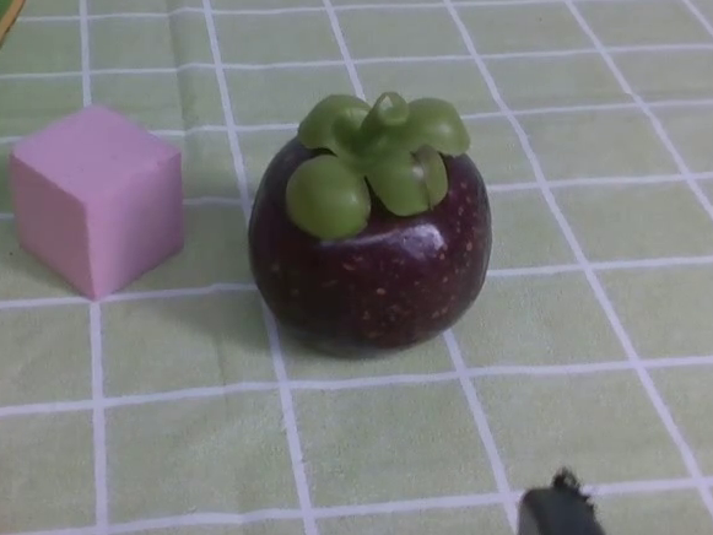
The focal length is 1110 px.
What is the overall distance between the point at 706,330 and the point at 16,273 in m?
0.193

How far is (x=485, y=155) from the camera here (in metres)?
0.371

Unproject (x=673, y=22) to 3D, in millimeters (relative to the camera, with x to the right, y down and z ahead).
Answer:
(120, -94, 446)

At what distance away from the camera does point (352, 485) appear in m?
0.265

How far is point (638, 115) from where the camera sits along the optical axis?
395mm

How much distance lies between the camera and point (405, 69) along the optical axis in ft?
1.335

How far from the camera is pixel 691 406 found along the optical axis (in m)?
0.297

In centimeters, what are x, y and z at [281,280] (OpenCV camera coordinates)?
(-1.9, 0.3, 27.7)

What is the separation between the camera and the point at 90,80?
0.385 meters

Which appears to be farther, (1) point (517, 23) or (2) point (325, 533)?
(1) point (517, 23)

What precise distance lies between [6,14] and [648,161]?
8.29 inches

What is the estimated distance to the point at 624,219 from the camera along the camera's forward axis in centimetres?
35.2

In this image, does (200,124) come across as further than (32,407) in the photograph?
Yes

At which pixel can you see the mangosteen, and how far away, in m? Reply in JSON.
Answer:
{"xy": [376, 231], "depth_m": 0.266}

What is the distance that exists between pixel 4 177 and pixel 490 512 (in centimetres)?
18.2

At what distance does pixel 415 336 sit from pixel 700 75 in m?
0.192

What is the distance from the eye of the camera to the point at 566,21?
1.448ft

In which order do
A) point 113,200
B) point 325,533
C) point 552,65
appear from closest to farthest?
point 325,533 < point 113,200 < point 552,65
